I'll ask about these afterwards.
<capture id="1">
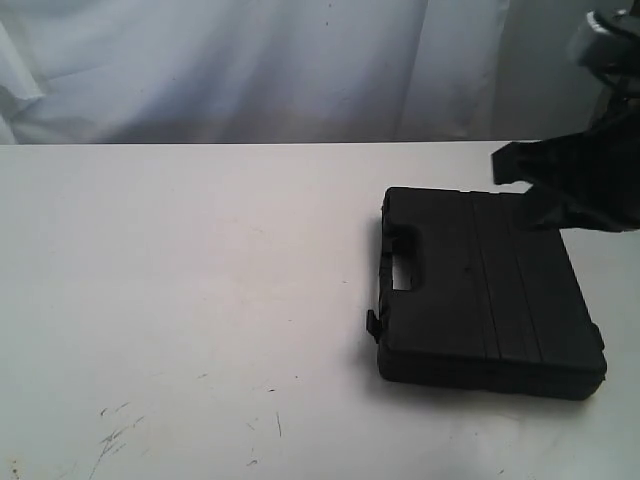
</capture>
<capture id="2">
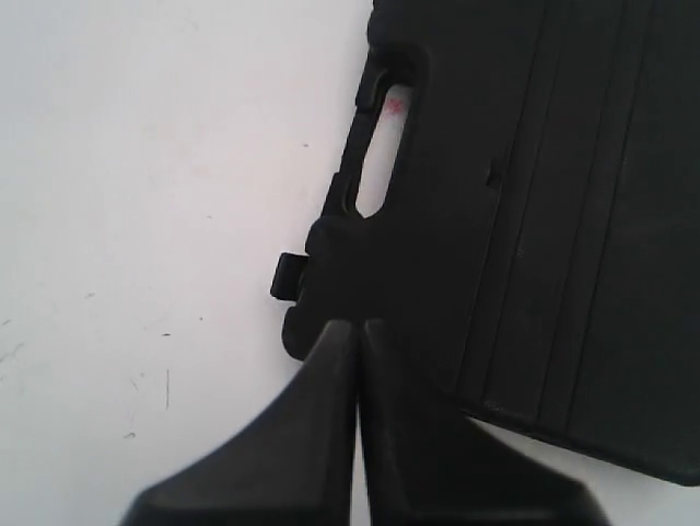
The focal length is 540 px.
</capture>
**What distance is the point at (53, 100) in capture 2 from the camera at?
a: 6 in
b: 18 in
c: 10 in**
b

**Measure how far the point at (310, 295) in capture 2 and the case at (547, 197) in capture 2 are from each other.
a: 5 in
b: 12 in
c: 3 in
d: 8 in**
a

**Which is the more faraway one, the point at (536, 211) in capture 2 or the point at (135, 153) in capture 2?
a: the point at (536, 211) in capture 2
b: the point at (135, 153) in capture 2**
b

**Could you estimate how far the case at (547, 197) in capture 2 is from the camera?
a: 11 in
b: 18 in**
a

